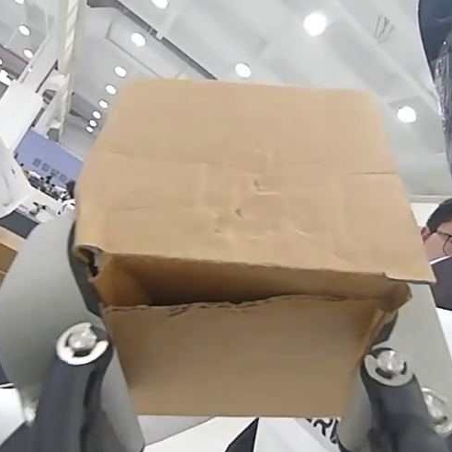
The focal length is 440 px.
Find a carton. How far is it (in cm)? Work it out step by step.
Pixel: (241, 196)
Endpoints: (73, 247), (422, 250)
Apparent span = √((422 − 73)² + (250 − 247)²) = 349 px
Actual span ≈ 7.9 cm
Depth = focal length × actual span ÷ apparent span = 440 × 7.9 ÷ 349 = 10.0 cm
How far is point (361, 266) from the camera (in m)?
0.10
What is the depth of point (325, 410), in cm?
12.9
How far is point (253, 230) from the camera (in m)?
0.10
